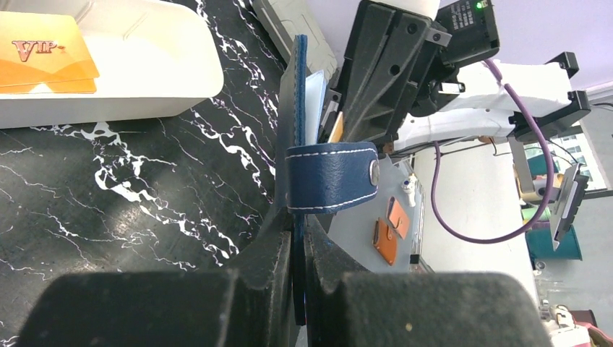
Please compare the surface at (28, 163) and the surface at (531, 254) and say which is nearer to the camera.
The surface at (28, 163), it seems.
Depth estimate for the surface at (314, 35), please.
I'd estimate 62 cm.
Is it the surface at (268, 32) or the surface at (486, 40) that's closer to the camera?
The surface at (486, 40) is in front.
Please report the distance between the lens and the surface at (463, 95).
Approximately 39 cm.
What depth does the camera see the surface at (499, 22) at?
About 64 cm.
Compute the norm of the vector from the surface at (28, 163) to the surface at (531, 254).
About 292 cm.
